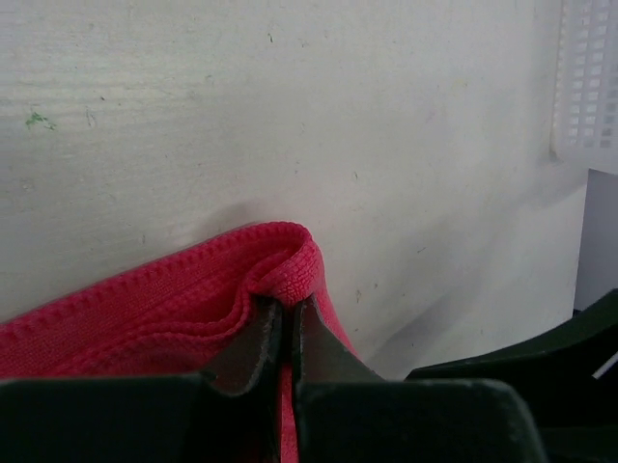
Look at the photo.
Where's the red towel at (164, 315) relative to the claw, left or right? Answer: Left.
